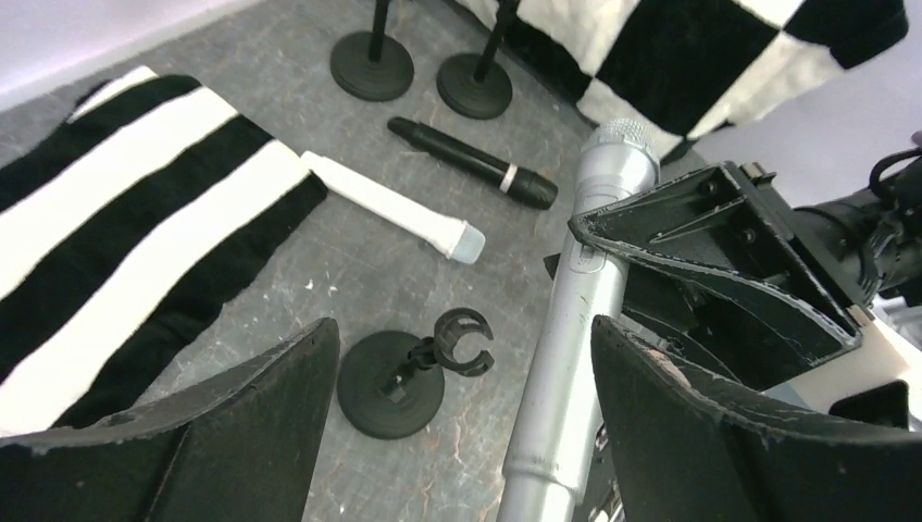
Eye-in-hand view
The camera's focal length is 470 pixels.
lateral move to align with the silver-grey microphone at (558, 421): Right by 35 mm.
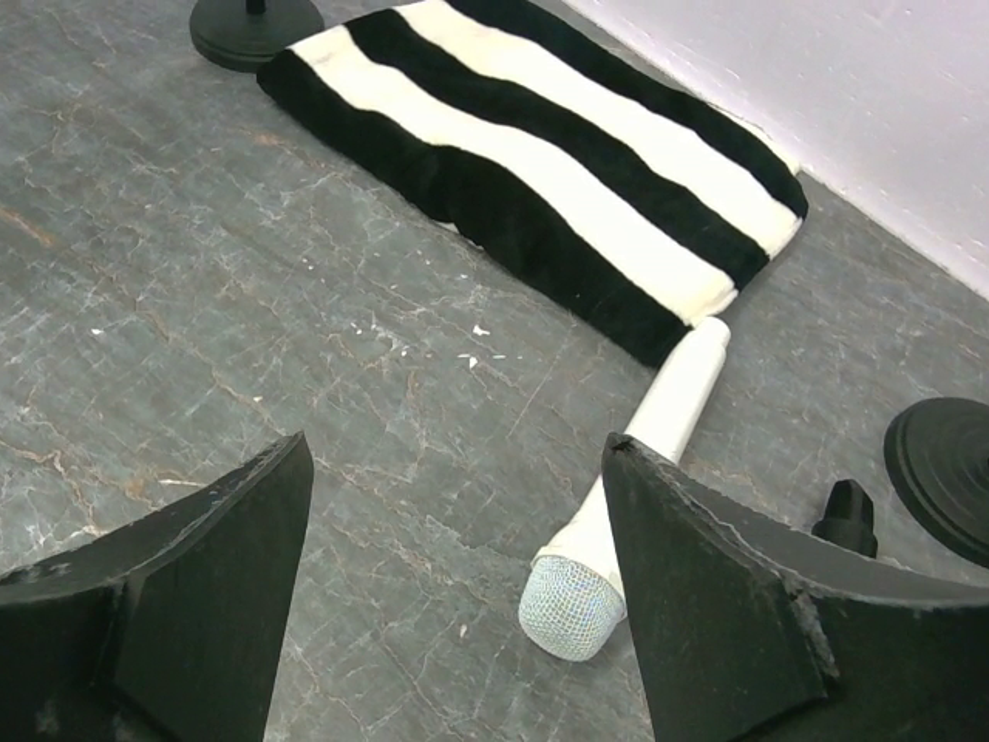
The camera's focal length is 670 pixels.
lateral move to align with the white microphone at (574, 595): Right by 50 mm.
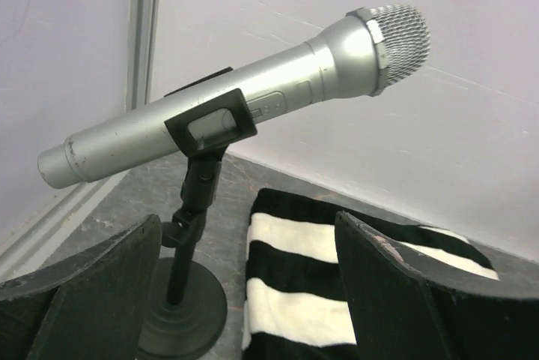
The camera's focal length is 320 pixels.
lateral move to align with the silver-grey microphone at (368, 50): Right by 63 mm.
